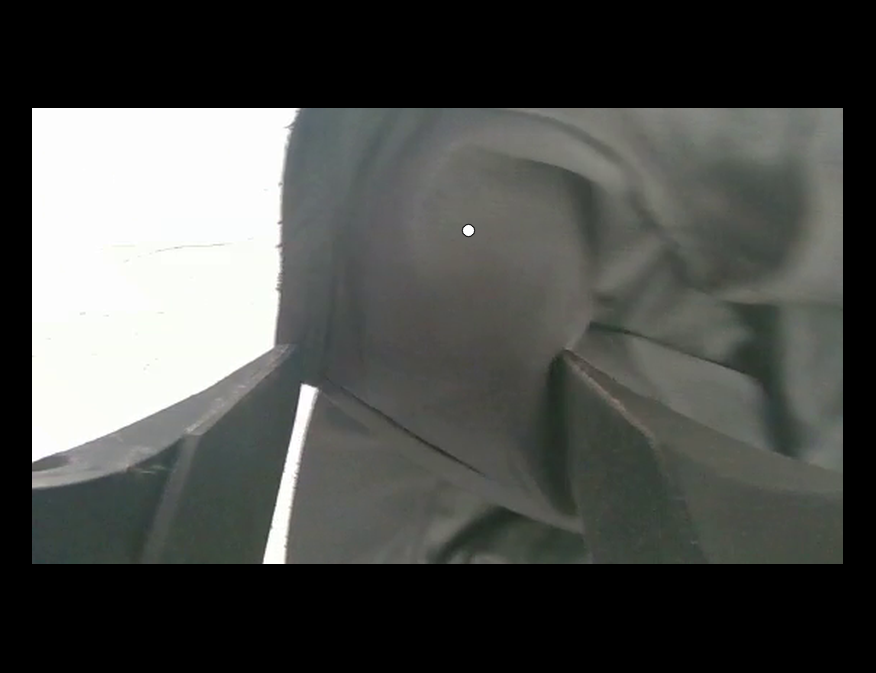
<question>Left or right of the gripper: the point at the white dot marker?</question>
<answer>right</answer>
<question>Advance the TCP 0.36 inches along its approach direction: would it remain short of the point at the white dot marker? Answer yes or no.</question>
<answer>Yes.</answer>
